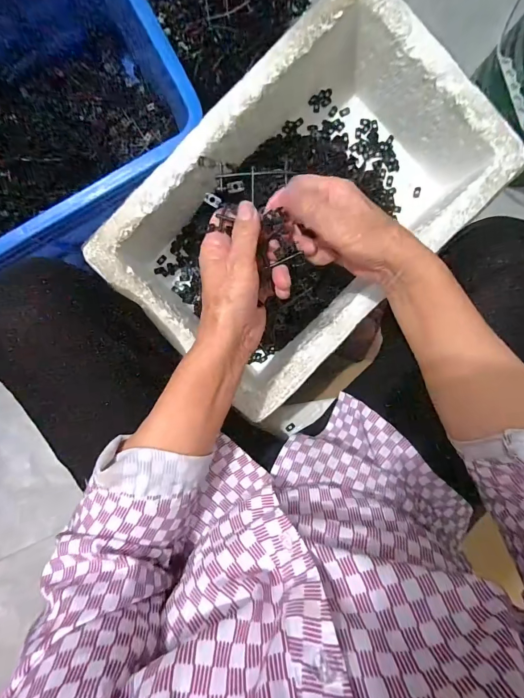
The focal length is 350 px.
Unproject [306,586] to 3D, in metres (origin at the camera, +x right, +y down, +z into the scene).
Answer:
(0.027, 0.147, 0.215)

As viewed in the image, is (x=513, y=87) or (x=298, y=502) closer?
(x=298, y=502)

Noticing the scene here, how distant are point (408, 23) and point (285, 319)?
1.126ft

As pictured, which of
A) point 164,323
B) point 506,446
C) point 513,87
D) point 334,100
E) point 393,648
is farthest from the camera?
point 513,87

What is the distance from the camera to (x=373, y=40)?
1.264 feet

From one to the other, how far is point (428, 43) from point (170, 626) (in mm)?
575

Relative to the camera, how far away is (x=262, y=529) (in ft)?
0.851

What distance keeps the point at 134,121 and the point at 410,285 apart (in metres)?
0.570

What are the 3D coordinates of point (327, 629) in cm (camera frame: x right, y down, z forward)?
(3.6, 15.6, 19.4)

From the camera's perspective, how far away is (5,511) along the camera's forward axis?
2.594 ft

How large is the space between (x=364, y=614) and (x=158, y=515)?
0.167 metres

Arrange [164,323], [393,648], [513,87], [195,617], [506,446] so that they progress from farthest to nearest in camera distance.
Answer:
[513,87], [164,323], [506,446], [195,617], [393,648]

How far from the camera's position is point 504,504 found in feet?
0.943

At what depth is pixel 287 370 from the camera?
395 millimetres

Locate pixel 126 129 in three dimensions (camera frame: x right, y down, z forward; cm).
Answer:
(-23.4, -38.0, 59.8)

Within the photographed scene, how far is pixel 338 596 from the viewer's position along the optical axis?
0.733 ft

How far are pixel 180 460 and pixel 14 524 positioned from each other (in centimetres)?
78.8

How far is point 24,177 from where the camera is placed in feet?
1.959

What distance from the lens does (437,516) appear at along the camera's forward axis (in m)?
0.375

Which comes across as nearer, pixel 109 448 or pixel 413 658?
pixel 413 658

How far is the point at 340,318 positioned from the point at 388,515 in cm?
20.3

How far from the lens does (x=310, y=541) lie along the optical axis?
0.800ft

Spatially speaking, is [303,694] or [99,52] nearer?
[303,694]
